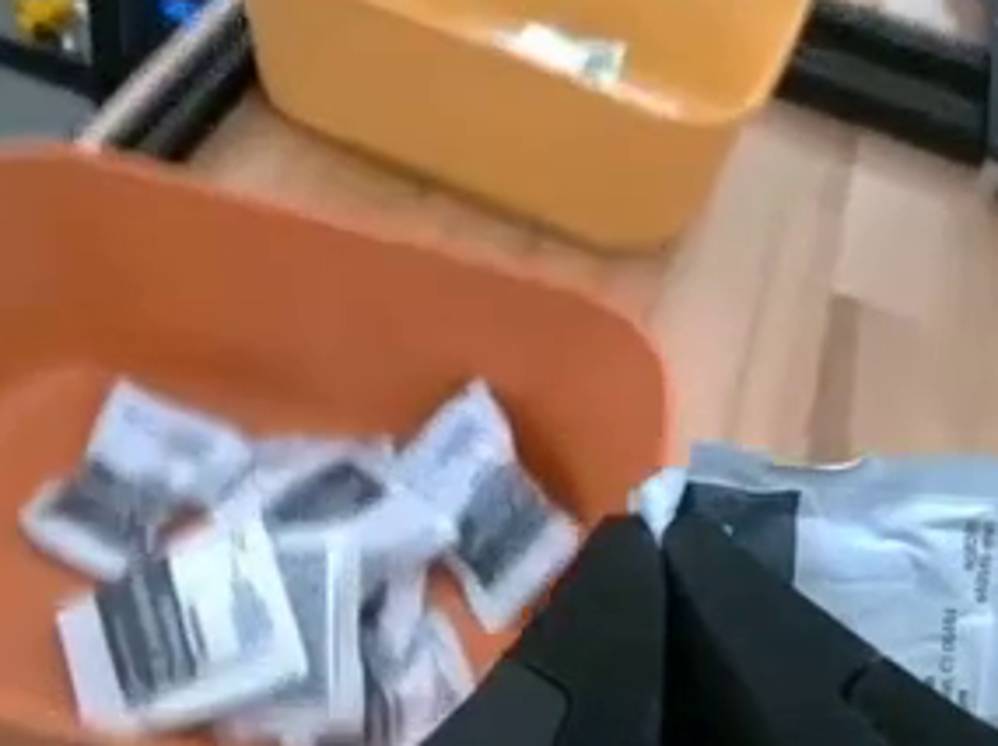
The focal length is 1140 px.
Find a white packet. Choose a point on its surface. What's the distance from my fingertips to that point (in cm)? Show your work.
Where the fingertips would meet: pixel (663, 576), depth ≈ 11.0 cm
White packet: pixel (180, 642), depth ≈ 28.2 cm
Forward = object depth - fingertip depth = 28.2 - 11.0 = 17.2 cm
Right of the fingertips ≈ -10.4 cm
Down from the fingertips ≈ 4.7 cm
Total distance = √(forward² + right² + down²) = √(17.2² + (-10.4)² + 4.7²) = 20.6 cm
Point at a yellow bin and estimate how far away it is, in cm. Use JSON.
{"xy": [537, 68], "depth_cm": 37.8}
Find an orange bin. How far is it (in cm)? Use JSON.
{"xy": [71, 267], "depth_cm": 32.3}
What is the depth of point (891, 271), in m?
0.464
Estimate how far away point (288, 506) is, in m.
0.317
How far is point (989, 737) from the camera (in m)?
0.064
